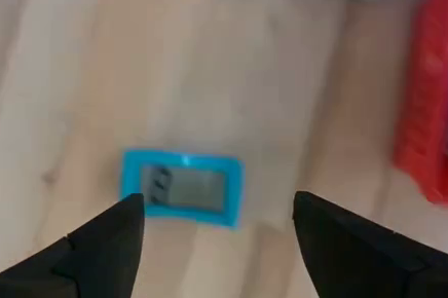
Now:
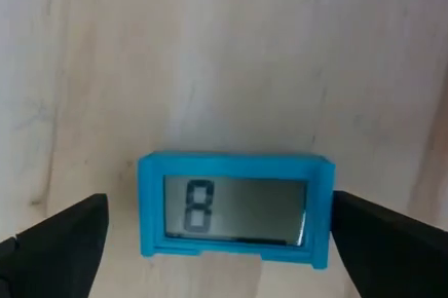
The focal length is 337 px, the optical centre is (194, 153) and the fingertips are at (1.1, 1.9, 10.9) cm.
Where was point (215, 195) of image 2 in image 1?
[171, 178]
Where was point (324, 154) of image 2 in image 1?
[237, 156]
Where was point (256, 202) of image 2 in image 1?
[195, 184]
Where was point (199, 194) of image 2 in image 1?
[161, 177]
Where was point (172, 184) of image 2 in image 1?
[145, 170]
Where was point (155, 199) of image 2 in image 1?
[134, 180]
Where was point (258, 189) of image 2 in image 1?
[197, 176]
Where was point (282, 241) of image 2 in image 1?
[209, 209]
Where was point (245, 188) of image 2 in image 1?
[188, 175]
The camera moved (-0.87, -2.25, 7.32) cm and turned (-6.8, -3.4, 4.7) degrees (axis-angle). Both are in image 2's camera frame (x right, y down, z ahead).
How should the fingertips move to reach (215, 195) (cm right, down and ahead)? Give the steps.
In image 1: (171, 178)
Lens distortion: small
Corrected for the turn = (171, 178) rotated by (6.8, 3.4, -4.7) degrees = (192, 139)
Parallax in y = 139 - 195 = -56 px
Pixels from centre = 139 - 153 = -14 px
Depth = (focal length * move down - pixels from centre * move ahead) / parallax = (337 * (-2.25) - (-14) * 7.32) / (-56) = (-758.25 - (-102.48)) / (-56) = -655.77 / (-56) = 11.7 cm
Right of the camera = (x - centre x) * depth / focal length = (215 - 194) * 11.7 / 337 = 0.7 cm
Down from the camera = (y - centre y) * depth / focal length = (195 - 153) * 11.7 / 337 = 1.5 cm
Offset = (right, down, depth) - fingertips = (0.7, 1.5, 11.7) - (1.1, 1.9, 10.9) = (-0.4, -0.4, 0.8) cm
Between the fingers? maybe
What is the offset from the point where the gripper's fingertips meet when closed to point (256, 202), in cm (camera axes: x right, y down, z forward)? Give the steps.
In image 1: (195, 184)
Lens distortion: small
Corrected for the turn = (195, 184) rotated by (6.8, 3.4, -4.7) degrees = (216, 143)
Parallax in y = 143 - 202 = -59 px
Pixels from centre = 143 - 153 = -10 px
Depth = (focal length * move down - pixels from centre * move ahead) / parallax = (337 * (-2.25) - (-10) * 7.32) / (-59) = (-758.25 - (-73.2)) / (-59) = -685.05 / (-59) = 11.6 cm
Right of the camera = (x - centre x) * depth / focal length = (256 - 194) * 11.6 / 337 = 2.1 cm
Down from the camera = (y - centre y) * depth / focal length = (202 - 153) * 11.6 / 337 = 1.7 cm
Offset = (right, down, depth) - fingertips = (2.1, 1.7, 11.6) - (1.1, 1.9, 10.9) = (1.0, -0.2, 0.7) cm
Between the fingers? maybe
